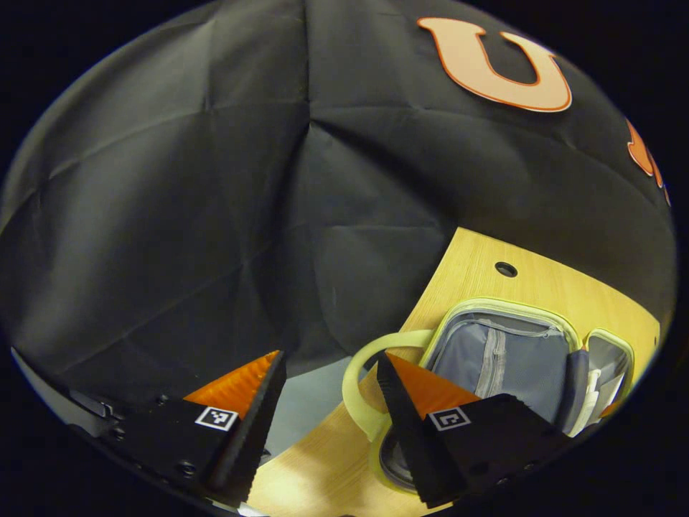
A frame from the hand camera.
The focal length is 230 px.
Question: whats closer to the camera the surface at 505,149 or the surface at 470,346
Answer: Out of the surface at 505,149 and the surface at 470,346, closest to the camera is the surface at 470,346.

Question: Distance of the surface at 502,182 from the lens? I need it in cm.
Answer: From where the picture was taken, the surface at 502,182 is about 38.0 cm away.

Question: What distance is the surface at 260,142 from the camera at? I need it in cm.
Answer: As far as I can tell, the surface at 260,142 is 44.4 cm from the camera.

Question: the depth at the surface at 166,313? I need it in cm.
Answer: The picture puts the surface at 166,313 at a depth of 40.7 cm.

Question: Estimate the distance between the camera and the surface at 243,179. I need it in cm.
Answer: The surface at 243,179 has a depth from the camera of 46.0 cm.

